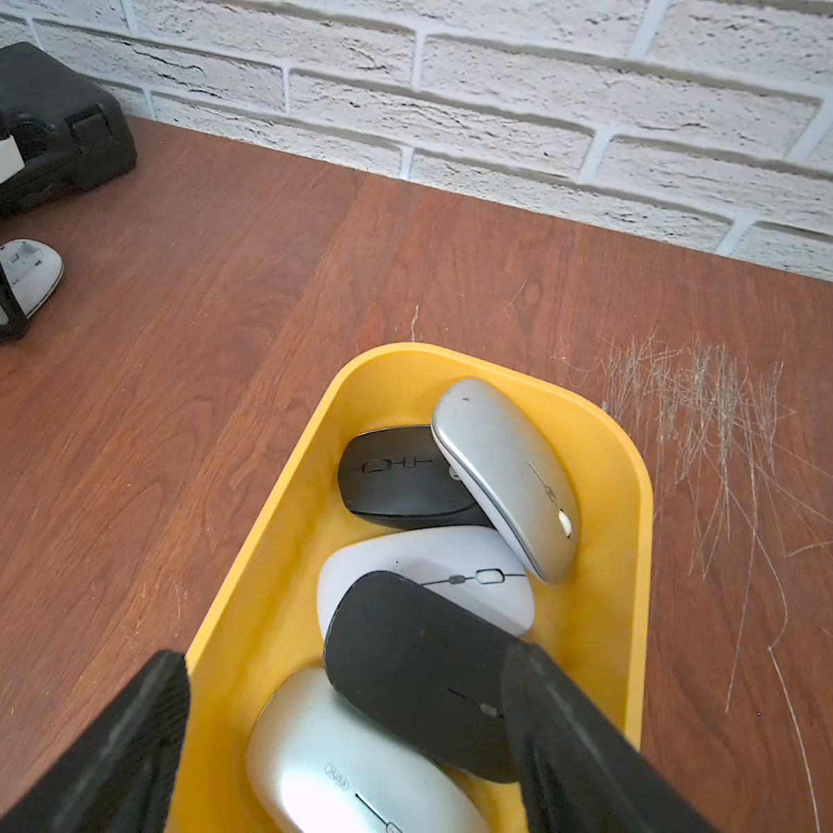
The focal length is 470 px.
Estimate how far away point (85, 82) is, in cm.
44.7
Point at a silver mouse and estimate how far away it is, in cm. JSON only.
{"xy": [494, 446], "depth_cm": 23.7}
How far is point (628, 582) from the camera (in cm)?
20.3
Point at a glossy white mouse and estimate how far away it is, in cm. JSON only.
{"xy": [462, 562], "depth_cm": 24.2}
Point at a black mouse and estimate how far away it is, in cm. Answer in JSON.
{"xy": [402, 490], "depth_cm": 26.2}
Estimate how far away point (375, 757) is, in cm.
19.8
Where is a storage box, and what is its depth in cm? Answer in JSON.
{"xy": [258, 637], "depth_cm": 23.7}
